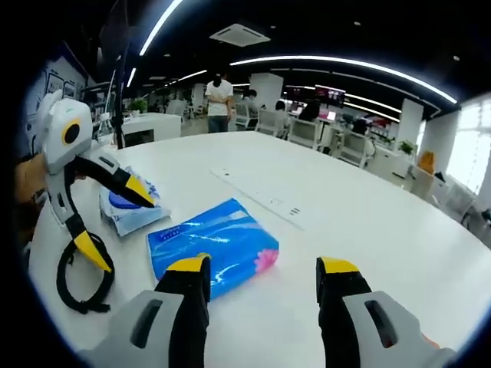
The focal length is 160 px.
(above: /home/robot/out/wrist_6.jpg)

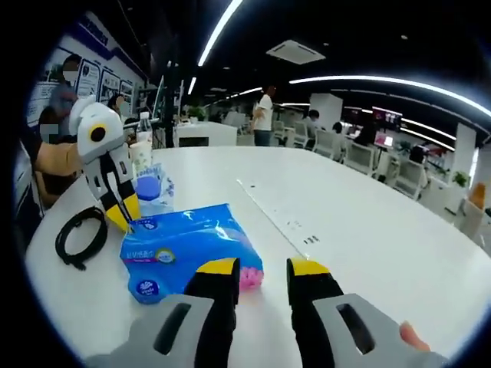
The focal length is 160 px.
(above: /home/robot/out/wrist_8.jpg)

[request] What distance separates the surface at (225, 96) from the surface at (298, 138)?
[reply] Roughly 297.4 centimetres
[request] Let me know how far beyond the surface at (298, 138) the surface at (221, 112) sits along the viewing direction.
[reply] Roughly 110.3 centimetres
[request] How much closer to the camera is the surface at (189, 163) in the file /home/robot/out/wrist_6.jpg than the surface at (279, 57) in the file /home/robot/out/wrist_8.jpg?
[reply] 244.5 centimetres
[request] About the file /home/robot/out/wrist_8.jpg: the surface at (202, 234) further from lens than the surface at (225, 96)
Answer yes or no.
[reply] No
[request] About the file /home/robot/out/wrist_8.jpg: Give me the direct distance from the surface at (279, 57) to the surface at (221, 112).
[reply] Roughly 270.1 centimetres
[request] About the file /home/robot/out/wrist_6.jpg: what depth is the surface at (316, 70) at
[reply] Roughly 374.0 centimetres
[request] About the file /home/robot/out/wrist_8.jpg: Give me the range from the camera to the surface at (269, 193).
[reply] Roughly 36.9 centimetres
